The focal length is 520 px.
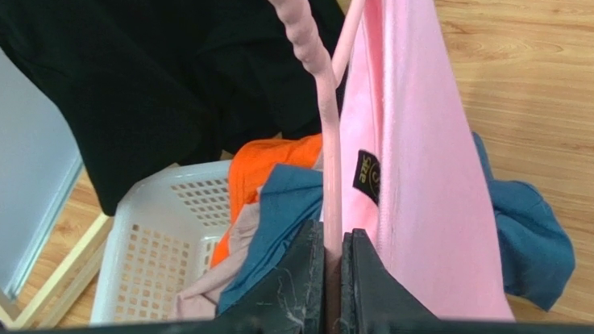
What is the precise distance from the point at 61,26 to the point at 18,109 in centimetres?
41.8

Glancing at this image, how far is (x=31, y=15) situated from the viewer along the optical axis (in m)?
0.365

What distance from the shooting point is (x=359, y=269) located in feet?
0.359

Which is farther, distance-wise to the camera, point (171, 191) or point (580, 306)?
point (171, 191)

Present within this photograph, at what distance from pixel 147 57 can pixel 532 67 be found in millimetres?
399

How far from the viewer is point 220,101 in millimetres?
590

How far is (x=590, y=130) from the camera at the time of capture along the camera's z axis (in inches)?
19.79

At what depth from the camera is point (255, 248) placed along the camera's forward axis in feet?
1.667

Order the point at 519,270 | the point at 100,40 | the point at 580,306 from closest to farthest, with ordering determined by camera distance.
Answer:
the point at 519,270, the point at 100,40, the point at 580,306

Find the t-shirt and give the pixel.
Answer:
(418,173)

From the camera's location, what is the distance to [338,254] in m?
0.123

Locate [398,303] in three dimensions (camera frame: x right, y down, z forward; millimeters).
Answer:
(18, 24, 89)

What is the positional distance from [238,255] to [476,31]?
0.375 meters

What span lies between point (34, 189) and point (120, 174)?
1.111 ft

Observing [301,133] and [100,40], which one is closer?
[100,40]

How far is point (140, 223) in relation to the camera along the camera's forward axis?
1.808 ft

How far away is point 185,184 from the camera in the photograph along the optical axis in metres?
0.543

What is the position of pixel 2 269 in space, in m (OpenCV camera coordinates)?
(-0.412, 0.145, 0.759)
